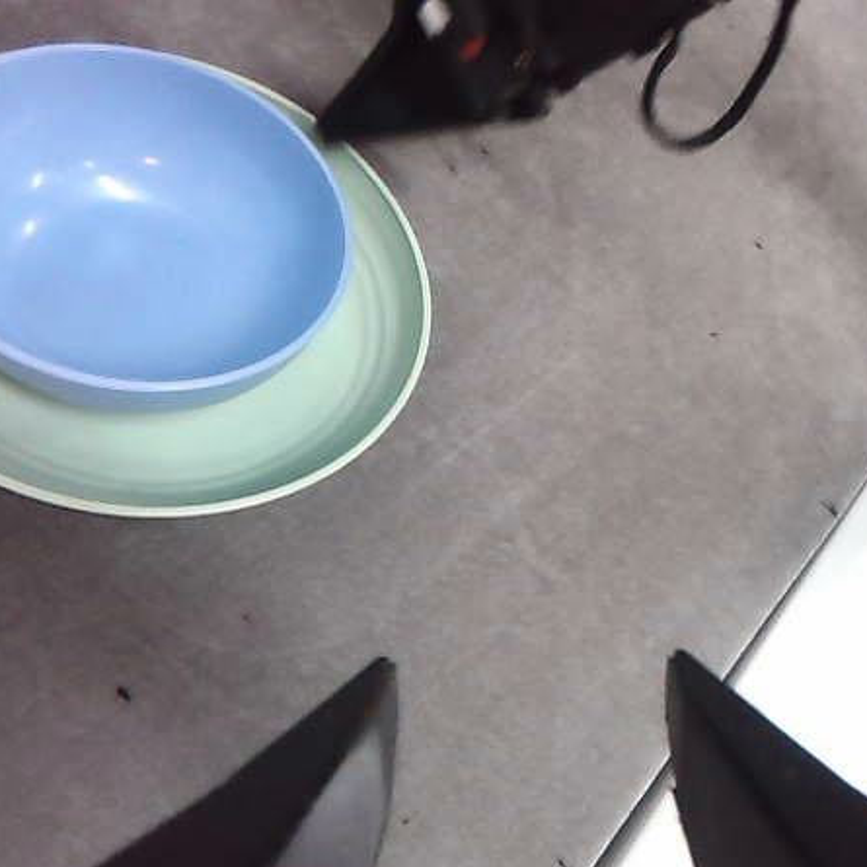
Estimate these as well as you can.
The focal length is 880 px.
<question>Which side of the image centre has room free of the blue bowl at (123, 228), right or left?</question>
<answer>right</answer>
<question>After the wrist spins the camera 360 degrees about its viewing axis, where does the green plate at (240, 452) appear, right or left?</question>
<answer>left</answer>
<question>To hold on to the part of the green plate at (240, 452) with a single half-width crop, which side should I cut away, right or left?</question>
<answer>right</answer>
